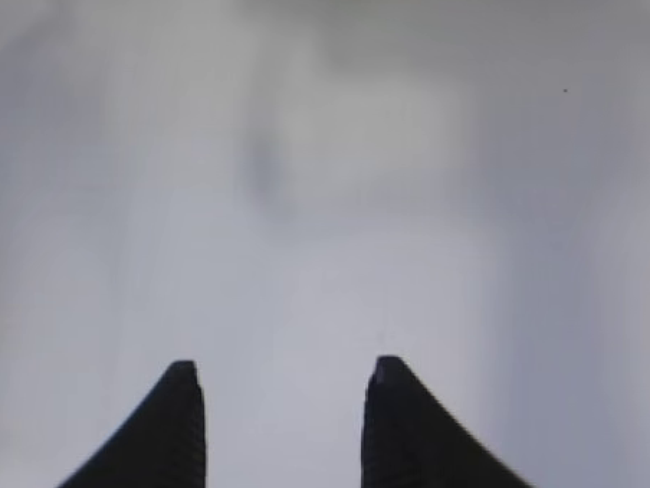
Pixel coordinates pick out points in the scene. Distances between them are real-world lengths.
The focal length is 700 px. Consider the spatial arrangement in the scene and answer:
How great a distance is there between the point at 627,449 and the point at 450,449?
0.27 m

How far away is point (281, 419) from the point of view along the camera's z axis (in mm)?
338

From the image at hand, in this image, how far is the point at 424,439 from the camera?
91 mm

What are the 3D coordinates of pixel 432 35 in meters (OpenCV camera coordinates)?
(0.046, -0.090, 0.308)

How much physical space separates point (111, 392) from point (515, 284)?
7.87 inches

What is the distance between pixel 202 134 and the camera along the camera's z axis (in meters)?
0.33

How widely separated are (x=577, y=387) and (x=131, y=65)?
24.9 centimetres

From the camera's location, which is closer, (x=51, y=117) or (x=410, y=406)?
(x=410, y=406)

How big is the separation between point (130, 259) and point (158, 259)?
0.048 ft

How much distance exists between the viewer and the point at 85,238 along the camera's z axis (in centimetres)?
33.9

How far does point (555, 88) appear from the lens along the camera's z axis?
1.001 ft

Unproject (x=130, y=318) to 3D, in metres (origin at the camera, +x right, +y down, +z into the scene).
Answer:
(-0.095, 0.037, 0.341)

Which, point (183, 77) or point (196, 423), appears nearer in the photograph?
point (196, 423)

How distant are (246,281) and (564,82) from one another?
6.48 inches

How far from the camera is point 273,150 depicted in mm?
322

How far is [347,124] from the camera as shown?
31.7cm

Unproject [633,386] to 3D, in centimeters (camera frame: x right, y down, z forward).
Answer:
(13.3, 6.2, 31.7)

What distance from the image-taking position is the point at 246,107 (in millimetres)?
321

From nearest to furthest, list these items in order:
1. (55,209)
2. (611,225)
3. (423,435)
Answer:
(423,435)
(611,225)
(55,209)

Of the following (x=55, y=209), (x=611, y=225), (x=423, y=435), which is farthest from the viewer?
(x=55, y=209)

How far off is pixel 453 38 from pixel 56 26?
183 mm

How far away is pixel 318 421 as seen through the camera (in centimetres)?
33.6
